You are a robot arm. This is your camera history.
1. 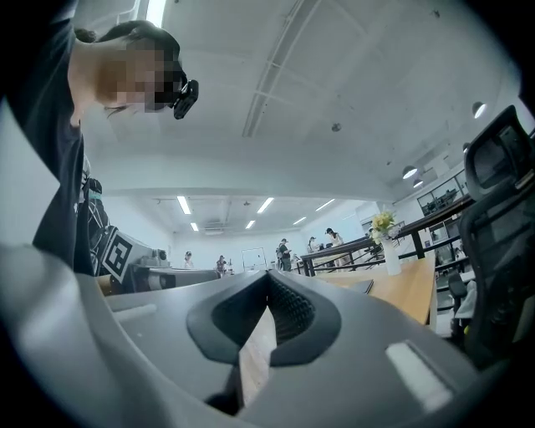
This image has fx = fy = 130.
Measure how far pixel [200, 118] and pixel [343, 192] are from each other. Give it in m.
approximately 3.60 meters
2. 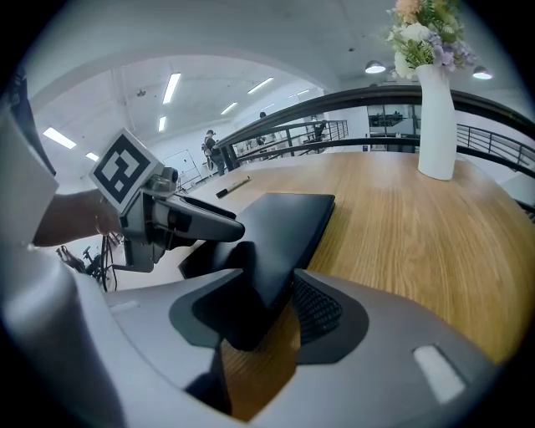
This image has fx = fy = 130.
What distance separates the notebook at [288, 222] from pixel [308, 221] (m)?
approximately 0.02 meters
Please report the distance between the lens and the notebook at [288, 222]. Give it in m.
approximately 0.15 meters
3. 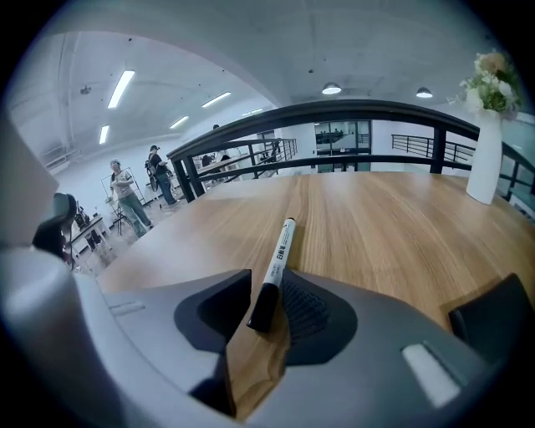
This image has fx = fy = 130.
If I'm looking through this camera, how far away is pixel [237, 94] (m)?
approximately 3.37 meters
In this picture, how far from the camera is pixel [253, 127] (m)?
approximately 0.50 meters
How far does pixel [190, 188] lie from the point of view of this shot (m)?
approximately 0.86 meters
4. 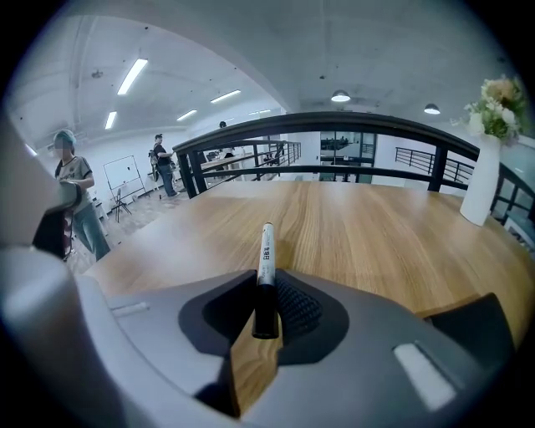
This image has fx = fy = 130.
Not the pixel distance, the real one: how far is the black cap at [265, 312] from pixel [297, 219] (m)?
approximately 0.18 meters
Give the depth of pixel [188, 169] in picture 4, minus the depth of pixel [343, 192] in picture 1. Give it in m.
-2.14 meters
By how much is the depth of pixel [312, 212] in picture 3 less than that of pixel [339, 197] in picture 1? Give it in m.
2.72 meters
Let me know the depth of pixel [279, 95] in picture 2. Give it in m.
approximately 3.84 meters
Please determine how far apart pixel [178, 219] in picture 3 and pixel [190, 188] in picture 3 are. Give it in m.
approximately 0.67 meters
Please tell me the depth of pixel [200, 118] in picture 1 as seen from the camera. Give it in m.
approximately 1.88 meters
